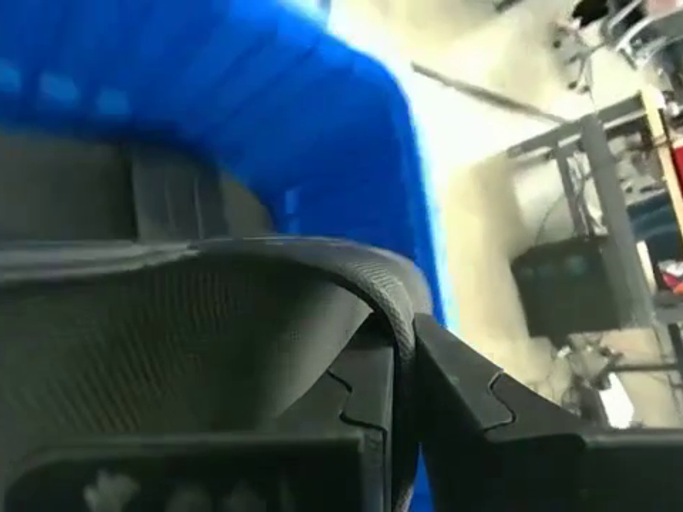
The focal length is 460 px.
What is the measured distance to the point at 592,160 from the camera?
2.600 m

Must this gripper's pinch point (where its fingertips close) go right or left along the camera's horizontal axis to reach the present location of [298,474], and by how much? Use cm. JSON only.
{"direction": "left", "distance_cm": 2.0}

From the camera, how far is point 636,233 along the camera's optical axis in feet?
7.917

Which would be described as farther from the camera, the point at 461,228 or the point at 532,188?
the point at 532,188

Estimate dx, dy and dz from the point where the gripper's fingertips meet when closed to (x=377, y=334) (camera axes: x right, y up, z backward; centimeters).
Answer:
(-0.9, 0.2, 1.8)

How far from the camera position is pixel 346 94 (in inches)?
13.25

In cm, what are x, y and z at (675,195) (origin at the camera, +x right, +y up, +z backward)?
(166.4, 30.1, -220.5)

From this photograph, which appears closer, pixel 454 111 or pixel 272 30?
pixel 272 30

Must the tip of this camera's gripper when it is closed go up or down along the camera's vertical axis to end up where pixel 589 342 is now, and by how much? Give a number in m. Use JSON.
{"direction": "down", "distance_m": 0.506}

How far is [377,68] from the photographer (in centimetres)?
32.0

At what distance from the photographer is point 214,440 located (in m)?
0.036

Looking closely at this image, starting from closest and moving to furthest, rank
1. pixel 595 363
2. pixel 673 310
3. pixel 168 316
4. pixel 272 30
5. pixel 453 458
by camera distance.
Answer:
pixel 453 458
pixel 168 316
pixel 272 30
pixel 673 310
pixel 595 363

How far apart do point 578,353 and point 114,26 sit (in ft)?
10.382

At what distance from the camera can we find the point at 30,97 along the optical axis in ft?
0.994

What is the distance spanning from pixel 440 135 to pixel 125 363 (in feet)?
8.079

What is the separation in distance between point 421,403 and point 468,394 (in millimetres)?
22

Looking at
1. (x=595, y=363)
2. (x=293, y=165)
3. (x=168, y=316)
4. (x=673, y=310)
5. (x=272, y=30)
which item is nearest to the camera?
(x=168, y=316)

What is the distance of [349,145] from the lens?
1.212 ft

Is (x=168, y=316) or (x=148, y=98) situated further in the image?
(x=148, y=98)

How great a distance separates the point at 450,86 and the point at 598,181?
1.011m

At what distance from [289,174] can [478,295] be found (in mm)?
2091

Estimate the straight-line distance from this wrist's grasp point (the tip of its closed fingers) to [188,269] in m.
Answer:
0.083

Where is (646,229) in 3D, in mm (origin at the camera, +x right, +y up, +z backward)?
(1634, 141, -2381)

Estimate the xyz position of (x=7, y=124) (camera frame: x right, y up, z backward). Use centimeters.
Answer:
(-22.0, 8.7, -31.5)

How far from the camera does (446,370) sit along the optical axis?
74mm

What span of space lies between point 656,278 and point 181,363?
2.854 meters

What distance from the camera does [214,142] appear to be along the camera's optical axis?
379 millimetres
